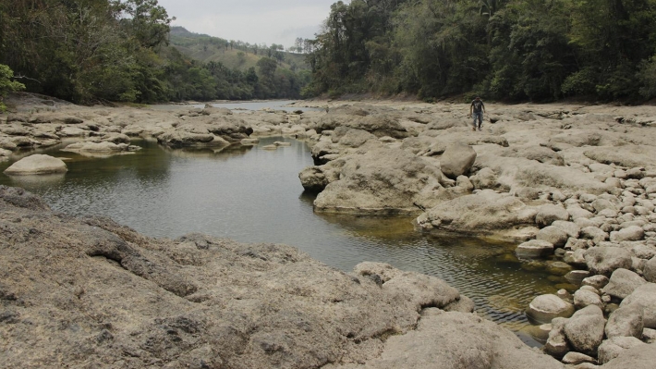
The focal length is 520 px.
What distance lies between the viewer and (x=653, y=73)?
30.7m

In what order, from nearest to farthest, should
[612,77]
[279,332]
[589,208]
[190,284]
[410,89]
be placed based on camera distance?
[279,332], [190,284], [589,208], [612,77], [410,89]

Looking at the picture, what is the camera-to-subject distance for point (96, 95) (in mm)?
42199

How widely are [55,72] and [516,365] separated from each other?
3726 cm

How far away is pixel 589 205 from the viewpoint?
10157 millimetres

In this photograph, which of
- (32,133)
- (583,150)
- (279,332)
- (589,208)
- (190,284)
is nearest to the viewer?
(279,332)

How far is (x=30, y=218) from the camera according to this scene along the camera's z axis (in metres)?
4.16

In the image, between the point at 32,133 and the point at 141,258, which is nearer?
the point at 141,258

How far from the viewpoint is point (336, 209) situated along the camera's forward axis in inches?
467

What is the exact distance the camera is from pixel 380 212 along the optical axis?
1160 cm

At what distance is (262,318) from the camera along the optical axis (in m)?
3.37

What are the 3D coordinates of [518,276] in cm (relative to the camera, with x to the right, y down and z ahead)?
(290, 139, 785)

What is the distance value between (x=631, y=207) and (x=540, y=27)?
3275 cm

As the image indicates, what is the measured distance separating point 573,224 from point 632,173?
3979mm

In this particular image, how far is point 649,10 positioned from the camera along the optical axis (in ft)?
111

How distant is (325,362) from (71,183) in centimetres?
1364

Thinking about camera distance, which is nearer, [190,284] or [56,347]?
[56,347]

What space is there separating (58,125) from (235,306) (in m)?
26.5

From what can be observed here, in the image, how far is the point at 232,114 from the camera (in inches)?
1263

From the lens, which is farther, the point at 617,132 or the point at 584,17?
the point at 584,17

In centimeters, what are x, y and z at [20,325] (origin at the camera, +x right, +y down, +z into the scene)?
(-166, 76, 280)

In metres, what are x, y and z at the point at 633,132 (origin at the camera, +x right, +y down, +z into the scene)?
(9.51, -1.61, 16.03)

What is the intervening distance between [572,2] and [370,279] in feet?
128
